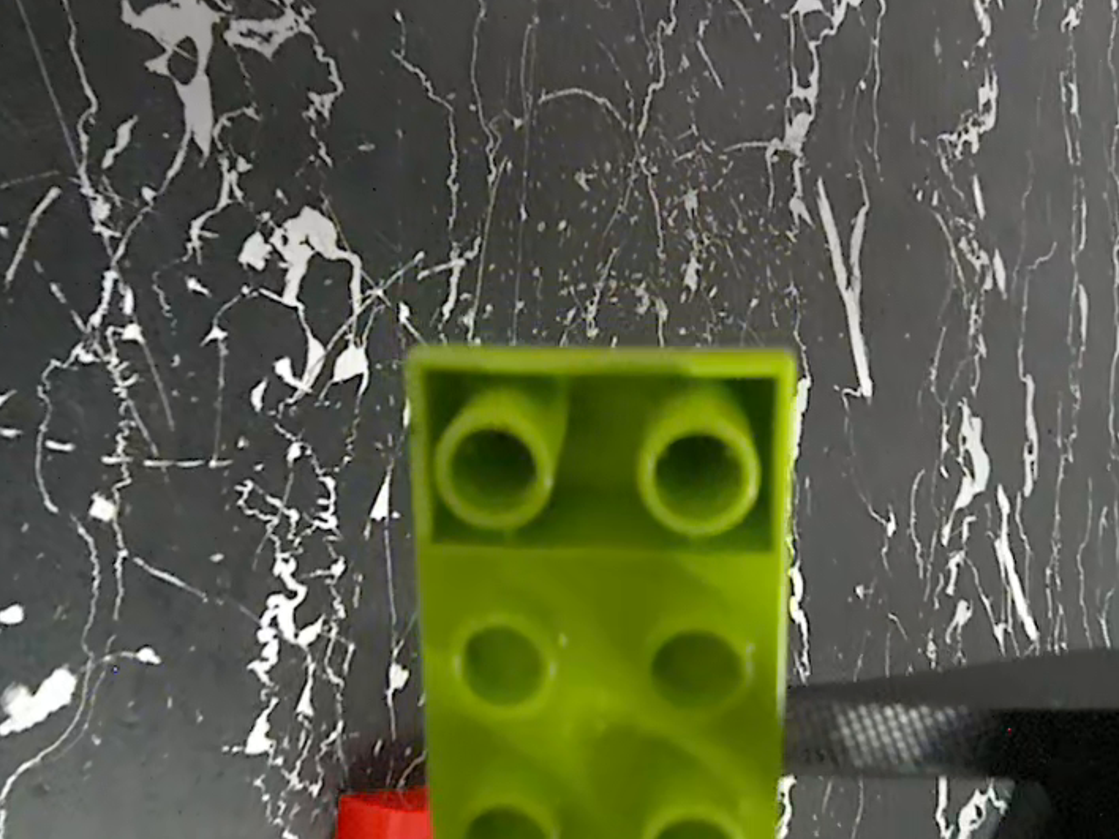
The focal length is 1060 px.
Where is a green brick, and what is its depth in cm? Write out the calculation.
Location: (598, 468)
Edge pixels: (421, 623), (788, 627)
Span in the image = sqrt((788 - 421)^2 + (627 - 623)^2) = 367 px
True span: about 3.0 cm
Depth = focal length * true span / span in the image = 1060 * 3.0 / 367 = 8.7 cm
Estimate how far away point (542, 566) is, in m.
0.087
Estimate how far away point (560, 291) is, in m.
0.303
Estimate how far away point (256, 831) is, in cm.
23.7
